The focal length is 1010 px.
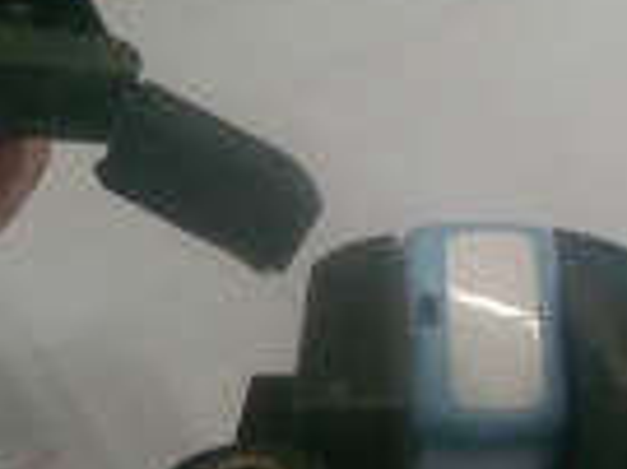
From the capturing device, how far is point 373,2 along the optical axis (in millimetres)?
439

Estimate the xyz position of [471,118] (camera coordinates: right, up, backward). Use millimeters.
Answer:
(57, 41, -356)

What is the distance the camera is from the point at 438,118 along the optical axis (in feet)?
1.179

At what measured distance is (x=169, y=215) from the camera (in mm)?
195

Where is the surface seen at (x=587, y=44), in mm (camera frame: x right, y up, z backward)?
(107, 74, -388)

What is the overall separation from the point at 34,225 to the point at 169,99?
0.169 meters

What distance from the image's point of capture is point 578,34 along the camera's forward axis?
1.290 feet

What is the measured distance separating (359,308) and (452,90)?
297mm

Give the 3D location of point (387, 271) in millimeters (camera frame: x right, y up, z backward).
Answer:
(7, -3, -93)

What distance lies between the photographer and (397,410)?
0.072 meters

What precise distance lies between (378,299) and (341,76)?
313 mm

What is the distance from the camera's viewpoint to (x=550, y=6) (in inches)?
16.33

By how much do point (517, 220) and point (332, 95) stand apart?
0.345 feet

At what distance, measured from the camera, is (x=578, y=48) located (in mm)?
385

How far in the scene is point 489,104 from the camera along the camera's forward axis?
36.2cm

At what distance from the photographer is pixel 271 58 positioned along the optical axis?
1.360 ft

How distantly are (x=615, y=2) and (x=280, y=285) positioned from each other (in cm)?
20.7
